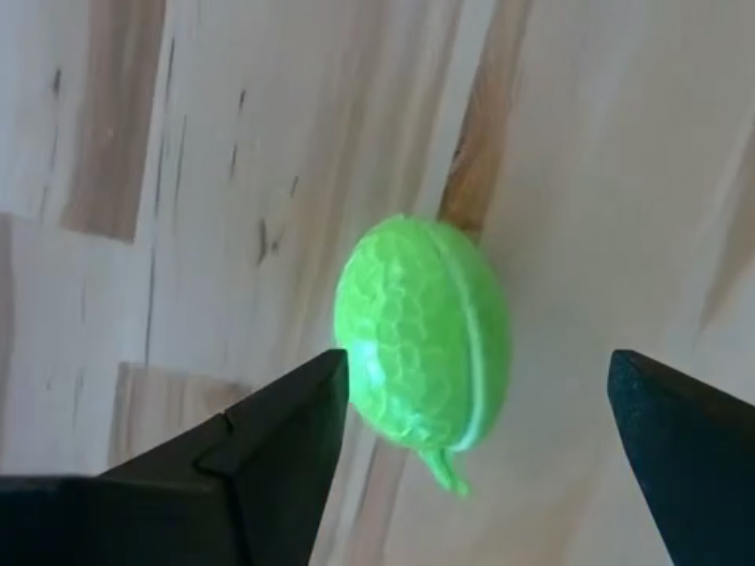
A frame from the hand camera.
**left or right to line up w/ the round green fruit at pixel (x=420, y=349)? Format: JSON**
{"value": "left"}

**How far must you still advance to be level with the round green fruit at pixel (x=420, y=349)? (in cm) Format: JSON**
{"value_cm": 1.8}

